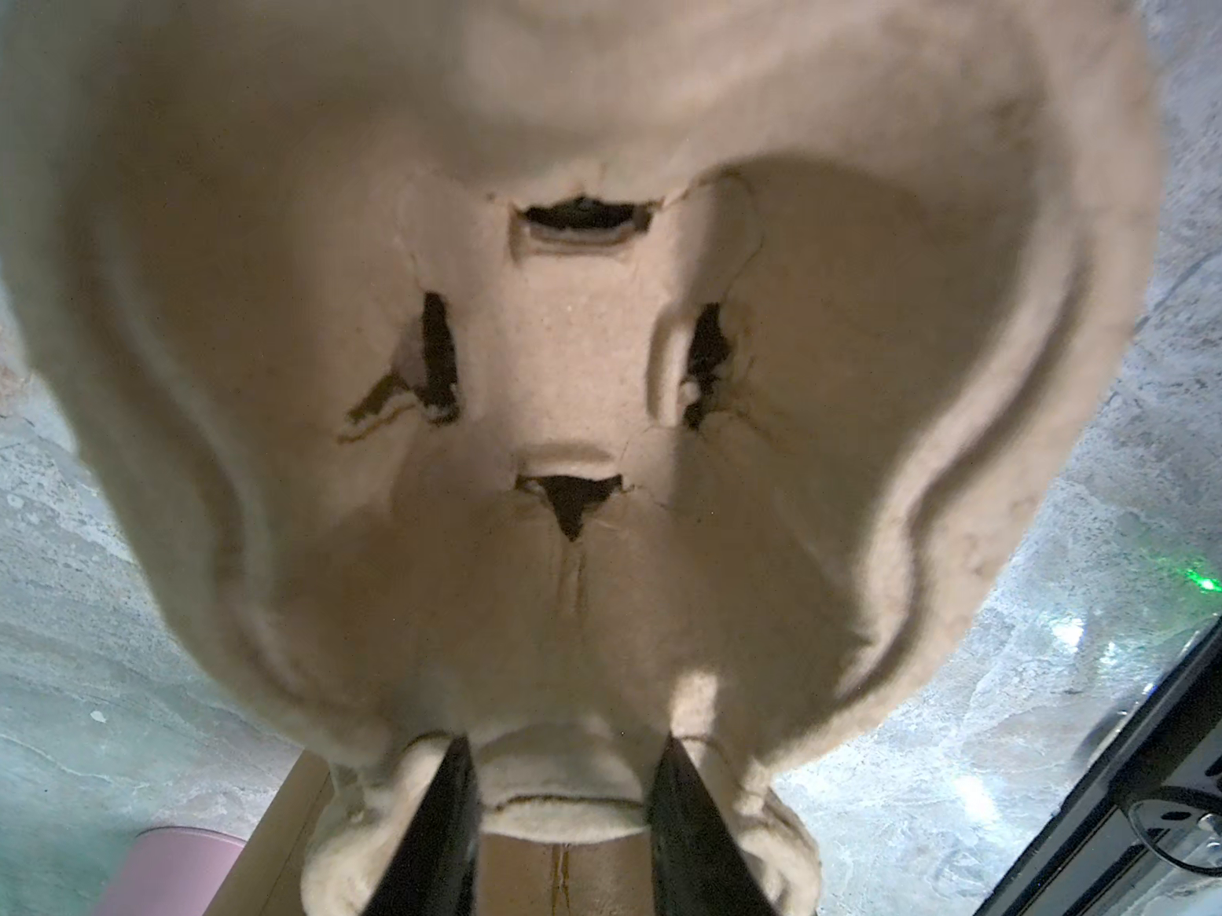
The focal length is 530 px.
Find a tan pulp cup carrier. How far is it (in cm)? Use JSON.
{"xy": [556, 368], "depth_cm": 9.6}
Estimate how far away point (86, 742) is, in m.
0.267
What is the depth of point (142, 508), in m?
0.060
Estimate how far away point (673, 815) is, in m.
0.082
